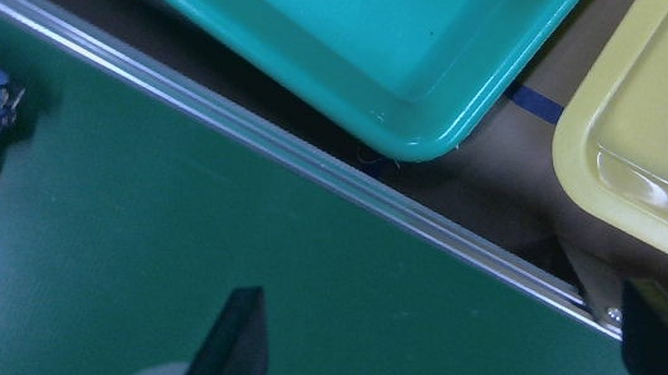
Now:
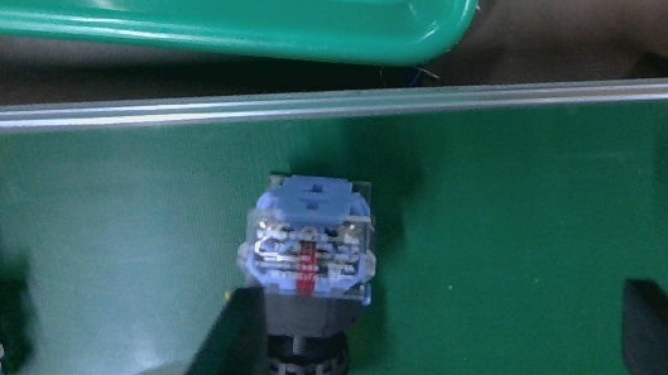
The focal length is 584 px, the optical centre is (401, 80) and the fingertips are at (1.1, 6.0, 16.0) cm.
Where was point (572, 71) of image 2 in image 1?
[496, 218]
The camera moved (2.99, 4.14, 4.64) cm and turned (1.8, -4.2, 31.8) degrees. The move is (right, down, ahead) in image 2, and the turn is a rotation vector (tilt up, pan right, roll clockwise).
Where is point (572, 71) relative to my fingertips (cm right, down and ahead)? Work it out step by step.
Match in image 1: (496, 218)
Lens distortion: small
Corrected for the turn = (496, 218) rotated by (-1.8, 4.2, -31.8) degrees = (605, 155)
Disparity in y = 155 − 71 = 84 px
Pixels from centre = 155 − 80 = 75 px
Depth = (focal length × move down − pixels from centre × move ahead) ÷ disparity = (584 × 4.14 − 75 × 4.64) ÷ 84 = (2417.76 − 348) ÷ 84 = 2069.76 ÷ 84 = 24.6 cm
Right of the camera = (x − centre x) × depth ÷ focal length = (572 − 401) × 24.6 ÷ 584 = 7.2 cm
Down from the camera = (y − centre y) × depth ÷ focal length = (71 − 80) × 24.6 ÷ 584 = -0.4 cm
Offset = (right, down, depth) − fingertips = (7.2, -0.4, 24.6) − (1.1, 6.0, 16.0) = (6.1, -6.4, 8.6) cm
If I closed now, would that point be between the fingertips? no
